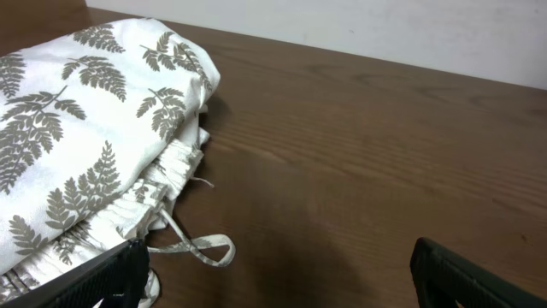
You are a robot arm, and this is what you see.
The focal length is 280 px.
The cloth at pixel [103, 89] lies roughly 22.9 cm from the fingertips.
